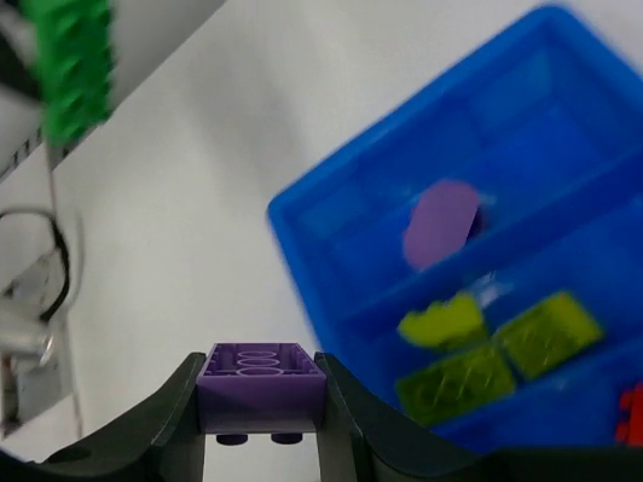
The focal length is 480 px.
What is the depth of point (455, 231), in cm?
29.0
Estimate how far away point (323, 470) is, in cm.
12.5
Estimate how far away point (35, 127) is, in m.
0.72
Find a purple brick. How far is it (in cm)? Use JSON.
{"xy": [255, 387], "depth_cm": 11.7}
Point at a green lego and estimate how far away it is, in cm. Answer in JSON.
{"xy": [75, 61], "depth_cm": 17.7}
